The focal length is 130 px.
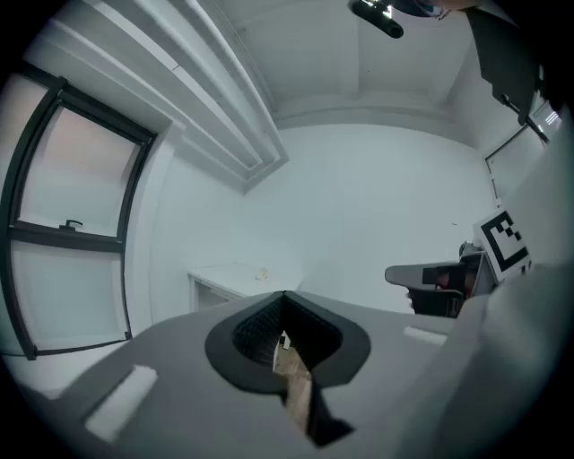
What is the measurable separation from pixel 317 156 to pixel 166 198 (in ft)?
4.710

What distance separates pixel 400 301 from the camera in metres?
0.899

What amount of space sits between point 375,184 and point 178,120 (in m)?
1.705

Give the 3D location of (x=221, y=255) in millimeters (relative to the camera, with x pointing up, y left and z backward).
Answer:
(-279, 650, -1248)

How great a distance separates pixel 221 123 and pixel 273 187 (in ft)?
2.683

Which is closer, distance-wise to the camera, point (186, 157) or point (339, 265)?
point (186, 157)

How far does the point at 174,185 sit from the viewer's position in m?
0.763

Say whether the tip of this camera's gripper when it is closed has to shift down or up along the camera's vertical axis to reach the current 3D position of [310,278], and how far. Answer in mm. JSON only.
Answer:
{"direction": "down", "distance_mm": 413}

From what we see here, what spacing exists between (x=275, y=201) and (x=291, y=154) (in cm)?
59.8

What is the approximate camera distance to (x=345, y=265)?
3.643 feet

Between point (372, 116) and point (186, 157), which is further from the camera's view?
point (372, 116)

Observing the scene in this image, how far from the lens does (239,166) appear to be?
1.407 m

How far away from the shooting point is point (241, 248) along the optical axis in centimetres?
148.0

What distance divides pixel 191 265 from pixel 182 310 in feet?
1.237

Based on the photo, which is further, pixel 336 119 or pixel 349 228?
pixel 336 119

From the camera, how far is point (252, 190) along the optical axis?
1559mm

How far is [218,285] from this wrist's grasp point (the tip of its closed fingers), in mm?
868

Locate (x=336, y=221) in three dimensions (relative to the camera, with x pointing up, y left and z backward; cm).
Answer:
(5.5, -45.8, -119.8)

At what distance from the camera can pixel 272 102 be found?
1701mm

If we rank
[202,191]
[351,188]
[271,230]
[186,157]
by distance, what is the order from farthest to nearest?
[271,230] > [351,188] > [202,191] > [186,157]

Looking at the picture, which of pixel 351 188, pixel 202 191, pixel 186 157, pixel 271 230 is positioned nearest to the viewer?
pixel 186 157

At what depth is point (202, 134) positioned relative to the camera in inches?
35.20

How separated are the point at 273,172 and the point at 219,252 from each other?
1056 millimetres

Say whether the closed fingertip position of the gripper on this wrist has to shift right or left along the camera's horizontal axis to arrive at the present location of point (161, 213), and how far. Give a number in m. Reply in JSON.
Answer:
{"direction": "left", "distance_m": 0.825}

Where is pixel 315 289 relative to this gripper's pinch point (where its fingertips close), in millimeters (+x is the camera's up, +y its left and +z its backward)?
(-508, -252, -1051)

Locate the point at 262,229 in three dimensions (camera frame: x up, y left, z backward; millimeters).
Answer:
(-13, 263, -1435)

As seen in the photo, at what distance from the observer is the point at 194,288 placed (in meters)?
0.899
